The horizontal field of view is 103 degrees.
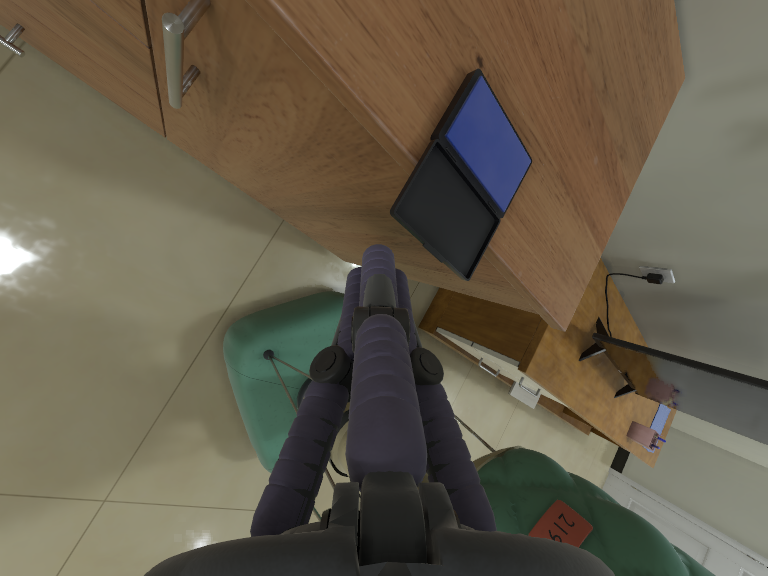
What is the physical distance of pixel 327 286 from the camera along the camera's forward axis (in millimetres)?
1098

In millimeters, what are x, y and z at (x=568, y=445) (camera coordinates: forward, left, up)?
(2598, -1566, -1337)

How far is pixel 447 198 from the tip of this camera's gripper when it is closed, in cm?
16.5

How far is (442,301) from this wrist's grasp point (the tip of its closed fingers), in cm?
124.5

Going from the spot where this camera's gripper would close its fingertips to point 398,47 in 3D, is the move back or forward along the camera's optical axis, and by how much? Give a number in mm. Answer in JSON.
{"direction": "forward", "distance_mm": 89}

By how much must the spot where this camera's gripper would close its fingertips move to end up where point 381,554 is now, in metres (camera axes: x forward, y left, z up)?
(-0.095, -0.002, -0.032)

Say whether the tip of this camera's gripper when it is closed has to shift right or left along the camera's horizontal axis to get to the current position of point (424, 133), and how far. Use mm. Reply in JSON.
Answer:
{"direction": "right", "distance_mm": 35}

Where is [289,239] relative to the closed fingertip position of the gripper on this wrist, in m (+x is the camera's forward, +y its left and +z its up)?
(0.861, 0.304, 0.156)

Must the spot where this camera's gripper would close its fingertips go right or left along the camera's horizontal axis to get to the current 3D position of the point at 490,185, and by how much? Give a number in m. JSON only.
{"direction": "right", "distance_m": 0.100}

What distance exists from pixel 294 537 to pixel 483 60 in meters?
0.336

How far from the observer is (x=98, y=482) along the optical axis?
2.745ft

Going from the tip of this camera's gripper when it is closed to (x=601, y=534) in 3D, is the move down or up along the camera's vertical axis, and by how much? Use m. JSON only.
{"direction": "down", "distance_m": 0.283}

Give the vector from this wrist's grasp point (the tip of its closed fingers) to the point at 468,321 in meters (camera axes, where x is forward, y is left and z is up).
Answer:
(1.068, -0.334, -0.132)

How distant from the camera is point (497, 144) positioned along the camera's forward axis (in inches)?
10.80

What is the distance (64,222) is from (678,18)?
123.1 cm

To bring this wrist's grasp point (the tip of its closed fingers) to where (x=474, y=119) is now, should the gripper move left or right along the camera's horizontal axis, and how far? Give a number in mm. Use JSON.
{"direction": "right", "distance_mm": 78}

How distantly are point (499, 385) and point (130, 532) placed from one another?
1722 millimetres

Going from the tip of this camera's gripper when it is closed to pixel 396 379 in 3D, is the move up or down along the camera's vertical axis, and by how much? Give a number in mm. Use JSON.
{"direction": "down", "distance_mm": 19}

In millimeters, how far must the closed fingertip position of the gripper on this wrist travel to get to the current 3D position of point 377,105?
157

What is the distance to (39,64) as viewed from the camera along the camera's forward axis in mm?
641
